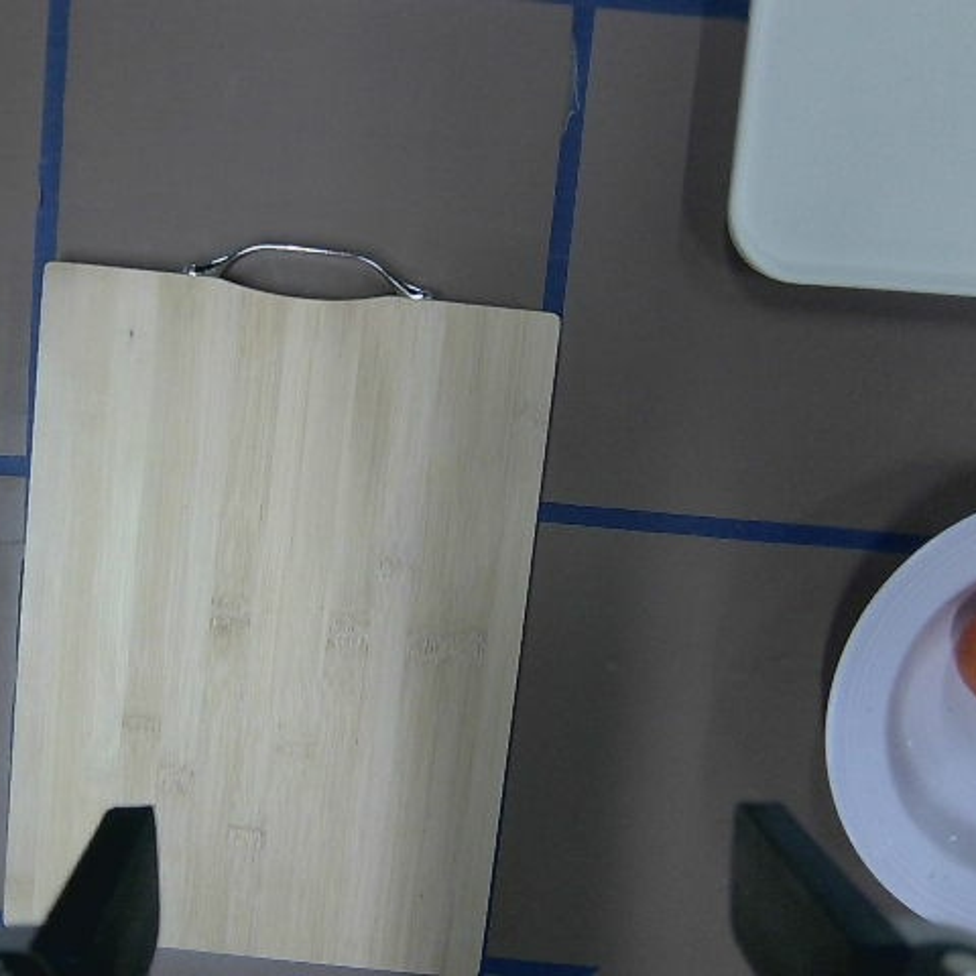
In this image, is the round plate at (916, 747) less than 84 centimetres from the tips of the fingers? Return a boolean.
True
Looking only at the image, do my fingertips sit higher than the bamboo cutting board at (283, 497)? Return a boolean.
False.
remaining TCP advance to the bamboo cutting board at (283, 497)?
29.7 centimetres ahead.
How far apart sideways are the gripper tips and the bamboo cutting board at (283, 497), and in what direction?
Maybe 5.3 centimetres to the left.
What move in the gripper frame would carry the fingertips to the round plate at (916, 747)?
Go 25.5 centimetres to the right, 10.1 centimetres down and 29.2 centimetres forward.
